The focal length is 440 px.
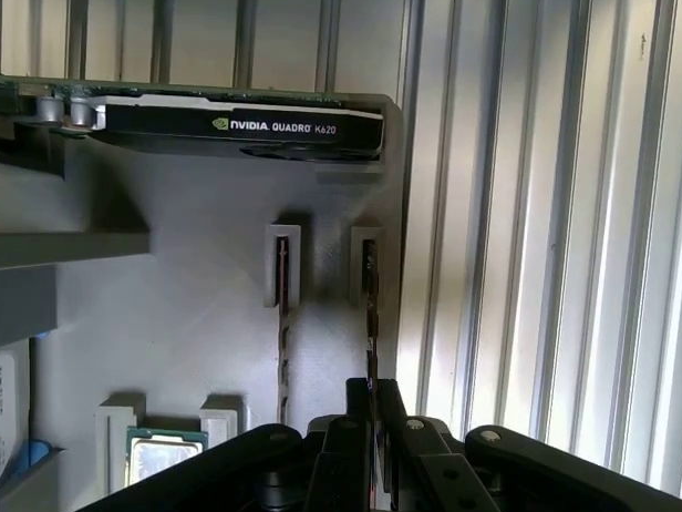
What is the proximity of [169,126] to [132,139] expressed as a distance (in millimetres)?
22

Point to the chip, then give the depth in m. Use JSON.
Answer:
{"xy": [158, 458], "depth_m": 0.198}

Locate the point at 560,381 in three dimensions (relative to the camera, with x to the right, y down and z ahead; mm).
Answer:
(110, 63, 217)

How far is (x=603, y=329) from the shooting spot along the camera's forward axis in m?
0.215

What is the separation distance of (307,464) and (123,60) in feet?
0.645

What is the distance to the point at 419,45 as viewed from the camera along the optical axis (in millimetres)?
204

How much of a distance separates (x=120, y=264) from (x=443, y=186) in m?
0.156

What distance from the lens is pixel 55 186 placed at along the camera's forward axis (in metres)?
0.199

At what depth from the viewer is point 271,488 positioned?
10.0 cm

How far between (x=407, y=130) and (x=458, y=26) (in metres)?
0.054

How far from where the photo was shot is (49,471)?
201 mm

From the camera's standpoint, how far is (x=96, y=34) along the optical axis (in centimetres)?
20.2

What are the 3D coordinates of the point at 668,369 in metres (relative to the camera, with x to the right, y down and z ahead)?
(0.165, 0.057, 0.218)

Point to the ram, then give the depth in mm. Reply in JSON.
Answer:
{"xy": [371, 308], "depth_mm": 197}

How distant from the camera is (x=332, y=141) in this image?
132 mm

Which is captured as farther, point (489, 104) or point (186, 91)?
point (489, 104)

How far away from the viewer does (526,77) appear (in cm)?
20.5

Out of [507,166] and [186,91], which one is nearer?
[186,91]
